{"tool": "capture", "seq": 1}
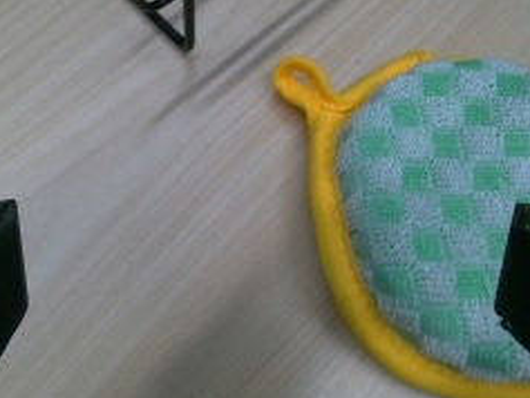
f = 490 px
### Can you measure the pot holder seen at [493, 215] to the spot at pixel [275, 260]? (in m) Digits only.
0.069

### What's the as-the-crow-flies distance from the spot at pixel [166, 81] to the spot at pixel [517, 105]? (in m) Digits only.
0.123

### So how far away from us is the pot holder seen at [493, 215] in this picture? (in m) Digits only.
0.156

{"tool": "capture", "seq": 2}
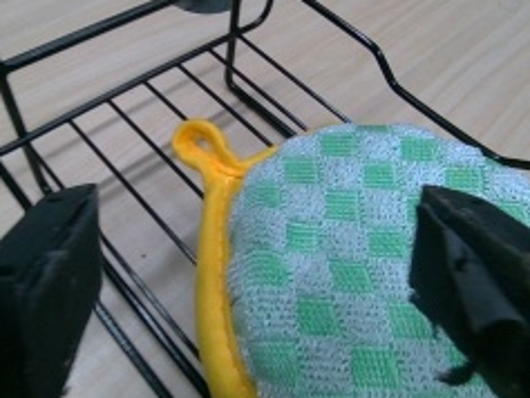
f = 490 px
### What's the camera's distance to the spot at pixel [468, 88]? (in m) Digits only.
0.272

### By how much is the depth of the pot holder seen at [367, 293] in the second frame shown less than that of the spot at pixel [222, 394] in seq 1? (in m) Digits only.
0.033

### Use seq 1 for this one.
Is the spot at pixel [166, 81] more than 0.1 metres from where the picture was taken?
Yep.

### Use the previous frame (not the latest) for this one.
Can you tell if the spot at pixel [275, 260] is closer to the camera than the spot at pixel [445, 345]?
Nope.

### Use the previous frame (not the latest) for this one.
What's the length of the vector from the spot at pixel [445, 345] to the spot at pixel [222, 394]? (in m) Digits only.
0.069

